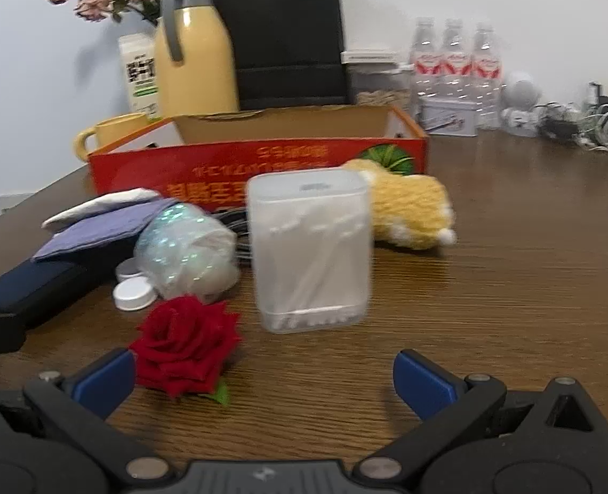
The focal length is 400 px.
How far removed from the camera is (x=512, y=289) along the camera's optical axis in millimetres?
249

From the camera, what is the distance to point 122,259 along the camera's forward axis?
0.28 metres

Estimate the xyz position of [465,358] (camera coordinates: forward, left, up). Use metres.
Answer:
(0.198, -0.089, -0.060)

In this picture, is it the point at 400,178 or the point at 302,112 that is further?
the point at 302,112

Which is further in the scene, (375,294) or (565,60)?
(565,60)

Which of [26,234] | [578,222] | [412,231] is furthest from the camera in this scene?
[26,234]

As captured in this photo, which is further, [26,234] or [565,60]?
[565,60]

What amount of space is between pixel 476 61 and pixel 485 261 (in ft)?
1.91

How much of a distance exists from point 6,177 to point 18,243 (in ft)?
3.37

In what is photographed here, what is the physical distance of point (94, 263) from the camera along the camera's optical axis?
26.6cm

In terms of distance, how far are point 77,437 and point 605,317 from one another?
29.5cm

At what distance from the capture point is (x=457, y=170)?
0.49m

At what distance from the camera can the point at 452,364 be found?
0.20m

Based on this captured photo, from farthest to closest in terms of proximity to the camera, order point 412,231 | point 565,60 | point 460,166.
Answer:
point 565,60
point 460,166
point 412,231

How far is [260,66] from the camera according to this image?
0.71 meters

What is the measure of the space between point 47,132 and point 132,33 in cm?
42.5

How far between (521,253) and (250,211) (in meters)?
0.23

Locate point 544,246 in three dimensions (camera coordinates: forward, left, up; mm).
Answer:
(301, -211, 2)

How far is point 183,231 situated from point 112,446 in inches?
6.96

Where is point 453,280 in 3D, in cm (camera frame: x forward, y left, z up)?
(26.5, -10.5, -2.3)

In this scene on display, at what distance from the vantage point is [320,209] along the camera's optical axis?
19.5 centimetres

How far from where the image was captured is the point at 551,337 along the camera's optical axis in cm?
20.3

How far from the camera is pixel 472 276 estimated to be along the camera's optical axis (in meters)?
0.27
